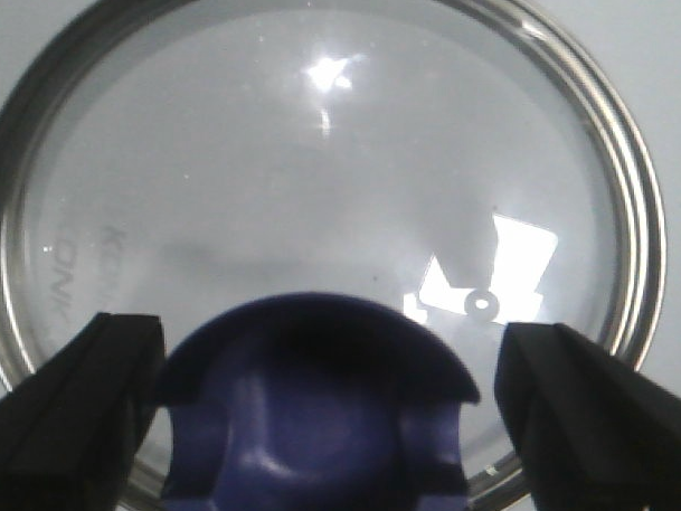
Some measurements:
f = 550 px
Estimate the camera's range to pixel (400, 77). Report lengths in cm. 13.0 cm
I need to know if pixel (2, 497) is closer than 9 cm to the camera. yes
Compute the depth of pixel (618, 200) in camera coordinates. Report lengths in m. 0.143 m
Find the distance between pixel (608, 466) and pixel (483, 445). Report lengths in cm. 10.7 cm
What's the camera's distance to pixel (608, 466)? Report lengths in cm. 7.3 cm
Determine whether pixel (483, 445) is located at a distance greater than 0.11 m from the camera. yes
